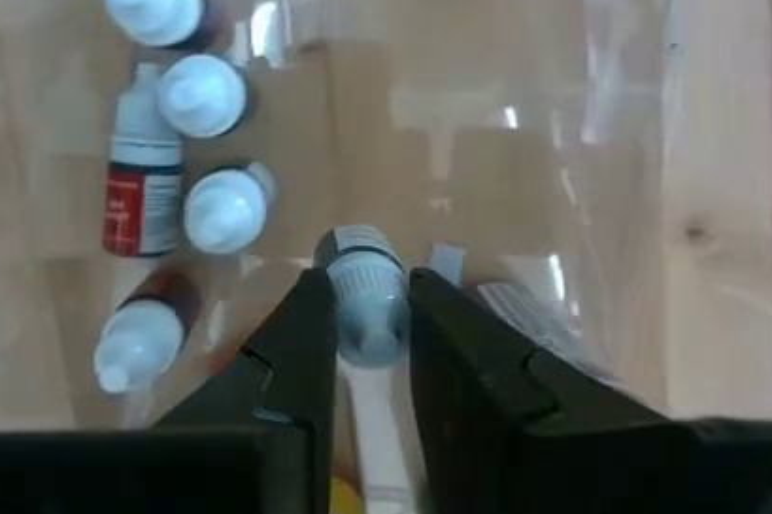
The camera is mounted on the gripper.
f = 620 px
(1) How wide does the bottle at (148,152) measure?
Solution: That'd be about 1.7 cm.
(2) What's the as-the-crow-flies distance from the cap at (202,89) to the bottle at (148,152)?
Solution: approx 2.8 cm
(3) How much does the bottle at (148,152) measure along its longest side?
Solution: Best guess, 4.6 cm.
